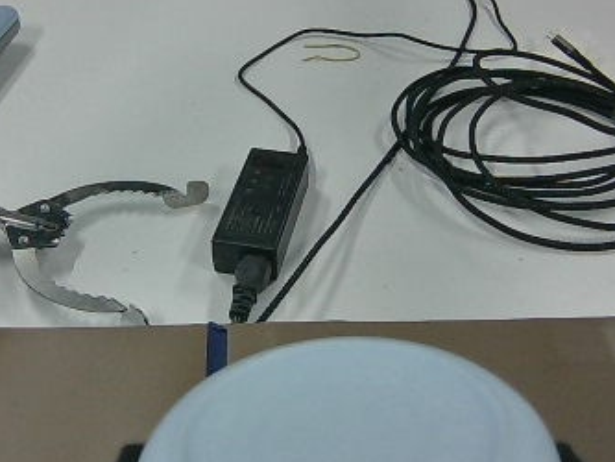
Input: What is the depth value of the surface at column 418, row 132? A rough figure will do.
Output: Roughly 68 centimeters.
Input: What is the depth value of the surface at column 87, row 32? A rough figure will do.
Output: Roughly 83 centimeters.
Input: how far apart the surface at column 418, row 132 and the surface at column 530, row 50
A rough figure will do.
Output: Roughly 18 centimeters.
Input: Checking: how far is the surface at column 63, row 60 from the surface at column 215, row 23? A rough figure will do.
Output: Roughly 15 centimeters.
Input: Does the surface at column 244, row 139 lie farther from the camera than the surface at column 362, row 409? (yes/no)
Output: Yes.
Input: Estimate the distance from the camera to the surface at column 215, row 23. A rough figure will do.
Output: Roughly 84 centimeters.
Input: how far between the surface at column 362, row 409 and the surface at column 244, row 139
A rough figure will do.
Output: Roughly 58 centimeters.
